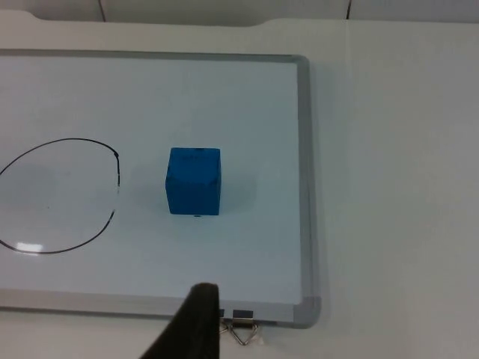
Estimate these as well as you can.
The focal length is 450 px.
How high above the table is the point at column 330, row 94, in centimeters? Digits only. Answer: 0
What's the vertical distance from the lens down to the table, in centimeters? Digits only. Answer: 38
